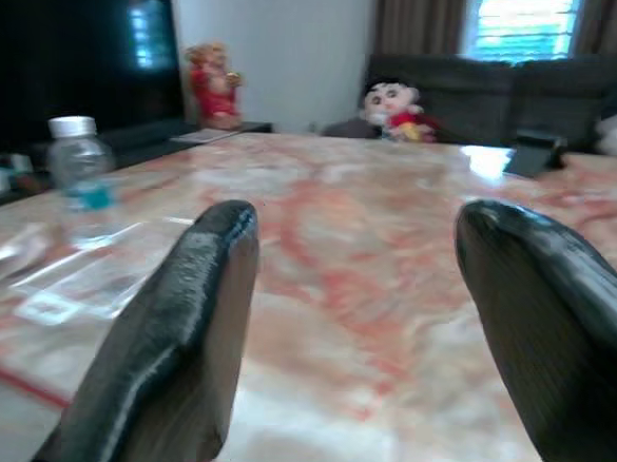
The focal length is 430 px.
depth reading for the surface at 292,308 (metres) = 0.342
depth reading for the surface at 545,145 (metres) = 0.699
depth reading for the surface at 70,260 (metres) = 0.418
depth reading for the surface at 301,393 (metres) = 0.256
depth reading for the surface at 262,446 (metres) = 0.222
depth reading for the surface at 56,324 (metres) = 0.315
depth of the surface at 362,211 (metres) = 0.540
